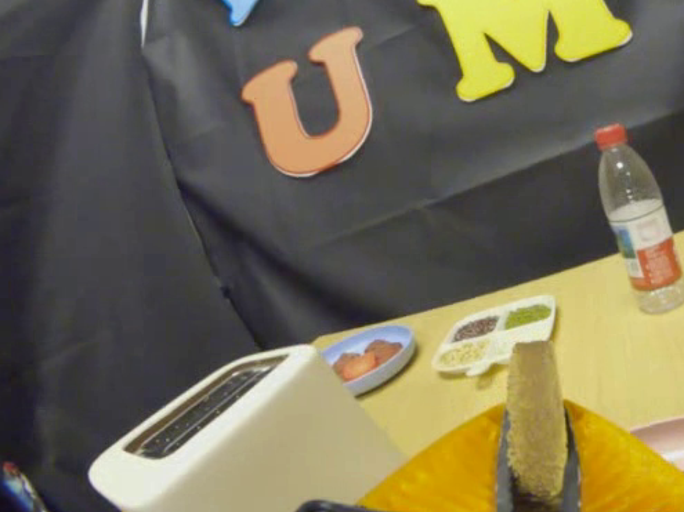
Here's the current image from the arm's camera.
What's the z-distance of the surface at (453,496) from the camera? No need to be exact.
3 inches.
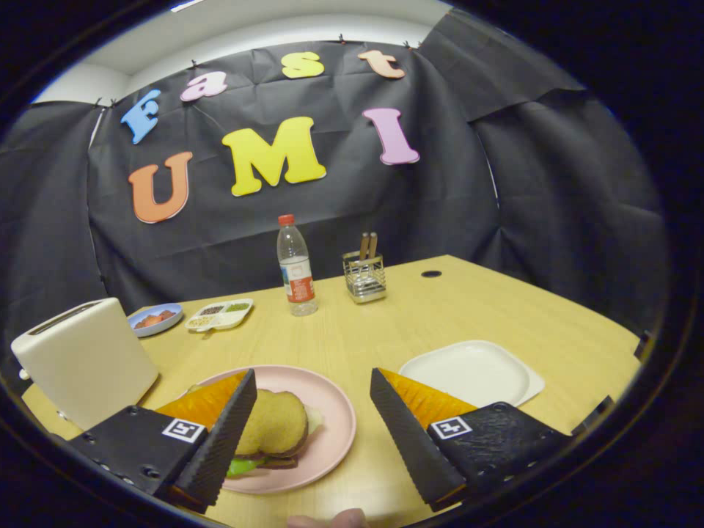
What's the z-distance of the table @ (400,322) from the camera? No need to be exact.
15 inches.
